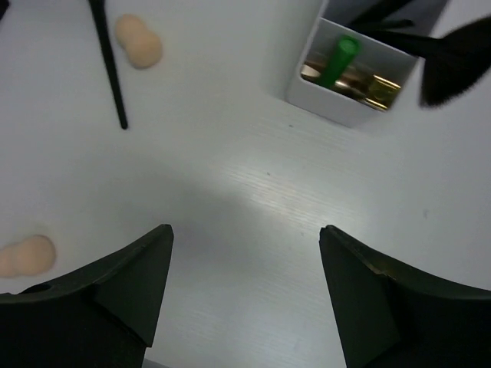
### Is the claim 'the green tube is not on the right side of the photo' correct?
no

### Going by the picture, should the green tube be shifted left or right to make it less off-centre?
left

